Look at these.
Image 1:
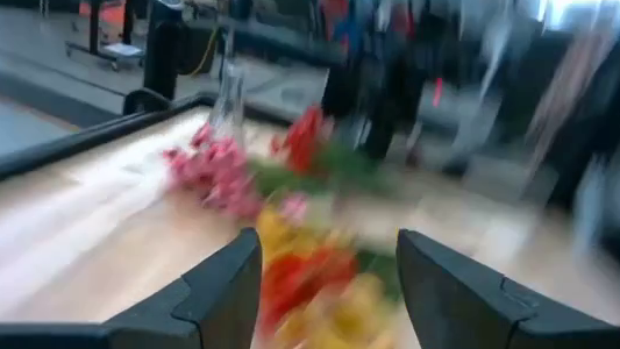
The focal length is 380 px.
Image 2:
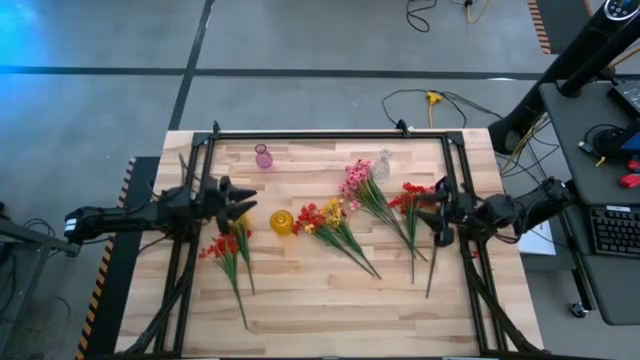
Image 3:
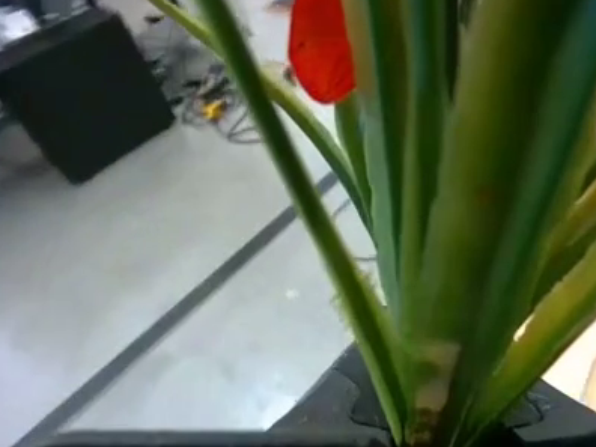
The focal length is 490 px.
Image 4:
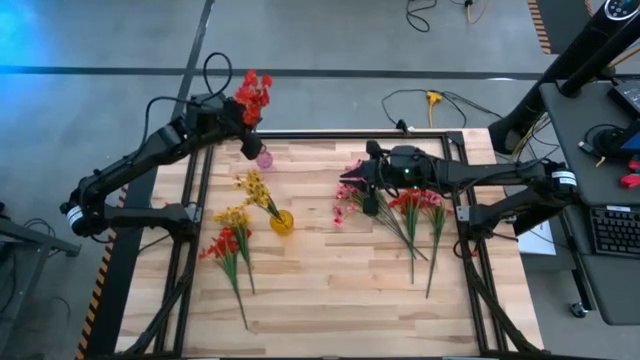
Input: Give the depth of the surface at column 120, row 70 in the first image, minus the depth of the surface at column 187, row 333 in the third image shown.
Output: 2.36 m
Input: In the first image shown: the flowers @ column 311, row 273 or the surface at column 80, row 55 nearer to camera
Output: The flowers @ column 311, row 273
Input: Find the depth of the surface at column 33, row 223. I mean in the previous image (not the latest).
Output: 2.37 m
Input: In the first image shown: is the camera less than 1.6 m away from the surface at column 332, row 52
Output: Yep
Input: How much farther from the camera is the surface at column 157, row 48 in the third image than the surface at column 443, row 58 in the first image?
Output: 2.58 m
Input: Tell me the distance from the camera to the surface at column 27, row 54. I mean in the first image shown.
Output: 3.59 m
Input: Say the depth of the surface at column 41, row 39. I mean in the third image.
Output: 2.27 m
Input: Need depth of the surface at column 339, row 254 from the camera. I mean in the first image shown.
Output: 0.32 m
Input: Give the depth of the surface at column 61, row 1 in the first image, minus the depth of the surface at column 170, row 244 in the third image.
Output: 2.88 m
